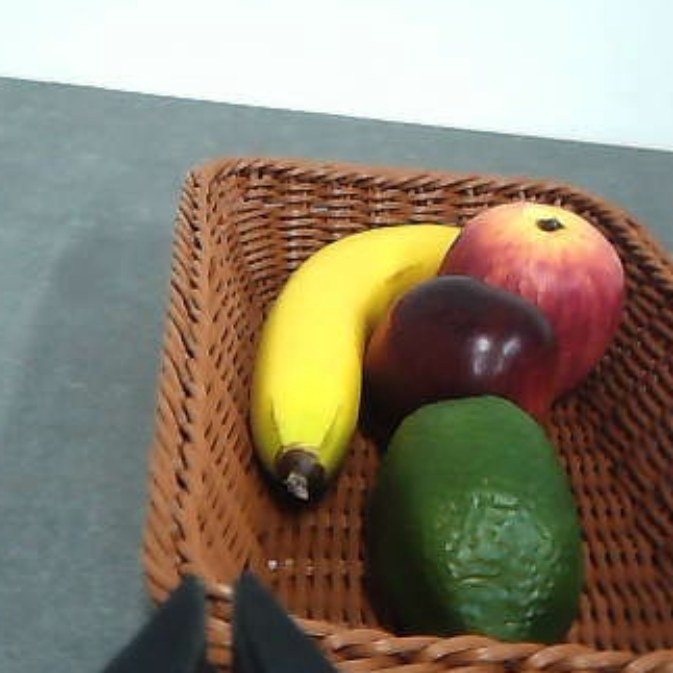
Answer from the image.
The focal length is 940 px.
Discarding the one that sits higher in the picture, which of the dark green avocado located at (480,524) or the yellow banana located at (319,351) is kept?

the dark green avocado

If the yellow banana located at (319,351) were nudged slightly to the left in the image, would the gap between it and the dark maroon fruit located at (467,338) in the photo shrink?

no

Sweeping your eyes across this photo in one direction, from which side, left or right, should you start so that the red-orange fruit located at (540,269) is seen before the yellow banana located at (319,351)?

right

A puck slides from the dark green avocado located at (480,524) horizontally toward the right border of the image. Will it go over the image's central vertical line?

no

